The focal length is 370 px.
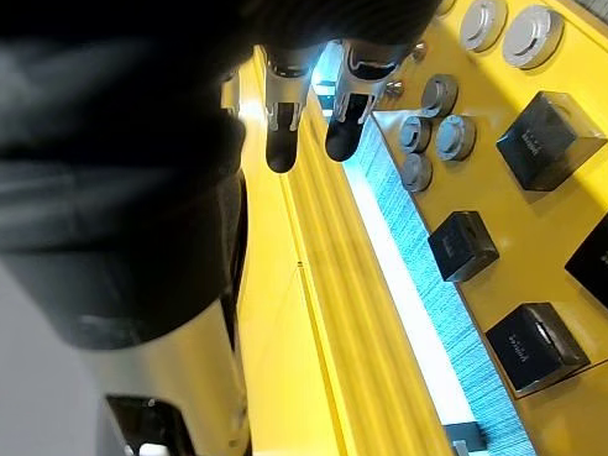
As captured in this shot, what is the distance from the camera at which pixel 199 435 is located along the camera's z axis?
103mm

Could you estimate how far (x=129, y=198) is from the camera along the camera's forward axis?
63 mm

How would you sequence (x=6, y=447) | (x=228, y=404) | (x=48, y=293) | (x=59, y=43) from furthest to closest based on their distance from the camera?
(x=6, y=447) > (x=228, y=404) > (x=48, y=293) > (x=59, y=43)

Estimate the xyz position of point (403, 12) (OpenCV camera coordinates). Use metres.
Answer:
(0.021, -0.046, 0.084)

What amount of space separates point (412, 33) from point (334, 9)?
22 mm

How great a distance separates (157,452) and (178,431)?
0.012 metres

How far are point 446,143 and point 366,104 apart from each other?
0.616 metres

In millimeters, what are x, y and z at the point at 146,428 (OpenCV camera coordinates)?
(-43, 55, 98)

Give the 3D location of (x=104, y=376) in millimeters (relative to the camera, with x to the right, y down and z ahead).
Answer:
(-48, 36, 86)

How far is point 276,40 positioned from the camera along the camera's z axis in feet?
0.285

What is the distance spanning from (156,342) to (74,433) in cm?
89.3

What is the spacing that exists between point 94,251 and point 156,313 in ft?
0.067

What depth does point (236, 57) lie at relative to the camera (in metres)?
0.064

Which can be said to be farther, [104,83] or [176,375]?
[176,375]

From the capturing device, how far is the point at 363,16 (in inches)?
3.30

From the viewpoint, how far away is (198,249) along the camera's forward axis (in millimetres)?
78

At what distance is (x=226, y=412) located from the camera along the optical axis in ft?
0.346

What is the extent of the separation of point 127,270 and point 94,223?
12mm

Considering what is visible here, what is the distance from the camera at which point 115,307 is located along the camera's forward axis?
7.5 cm

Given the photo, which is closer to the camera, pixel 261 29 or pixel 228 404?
pixel 261 29

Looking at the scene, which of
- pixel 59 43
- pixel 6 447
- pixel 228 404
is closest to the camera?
pixel 59 43

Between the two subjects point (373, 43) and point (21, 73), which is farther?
point (373, 43)

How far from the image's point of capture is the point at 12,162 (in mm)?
57
